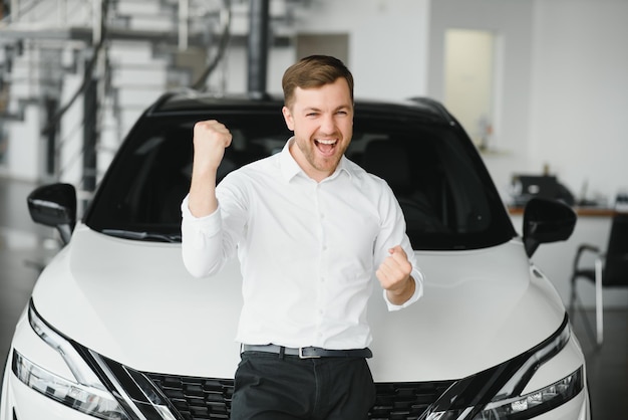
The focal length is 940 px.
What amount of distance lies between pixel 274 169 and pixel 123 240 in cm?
88

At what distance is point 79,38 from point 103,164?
11.9 ft

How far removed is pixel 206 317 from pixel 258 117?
3.73ft

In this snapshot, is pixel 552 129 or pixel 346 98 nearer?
pixel 346 98

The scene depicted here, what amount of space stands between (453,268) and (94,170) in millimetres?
7025

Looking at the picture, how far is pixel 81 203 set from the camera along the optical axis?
29.7ft

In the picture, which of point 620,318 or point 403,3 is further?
point 403,3

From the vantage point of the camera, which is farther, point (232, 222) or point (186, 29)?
point (186, 29)

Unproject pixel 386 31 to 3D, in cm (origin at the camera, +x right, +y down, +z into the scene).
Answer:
(82, -200, 1061)

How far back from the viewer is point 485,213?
2.94m

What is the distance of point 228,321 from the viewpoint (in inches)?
81.9

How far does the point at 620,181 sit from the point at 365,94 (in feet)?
9.70

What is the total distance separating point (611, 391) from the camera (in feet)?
16.2

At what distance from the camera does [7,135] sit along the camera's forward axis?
64.3 feet

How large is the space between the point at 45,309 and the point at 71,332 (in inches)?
6.2

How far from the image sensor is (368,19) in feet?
36.0

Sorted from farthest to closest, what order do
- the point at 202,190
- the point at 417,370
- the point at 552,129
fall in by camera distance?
the point at 552,129 → the point at 417,370 → the point at 202,190

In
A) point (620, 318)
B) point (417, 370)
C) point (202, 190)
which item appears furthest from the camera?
point (620, 318)

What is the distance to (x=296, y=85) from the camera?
1.75 metres

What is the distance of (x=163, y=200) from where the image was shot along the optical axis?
3068 mm

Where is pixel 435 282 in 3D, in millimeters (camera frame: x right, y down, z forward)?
(305, 182, 2365)

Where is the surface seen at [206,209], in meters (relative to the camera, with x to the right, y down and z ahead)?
(-0.19, 0.00, 1.63)

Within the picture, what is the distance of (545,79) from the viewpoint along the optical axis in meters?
10.1
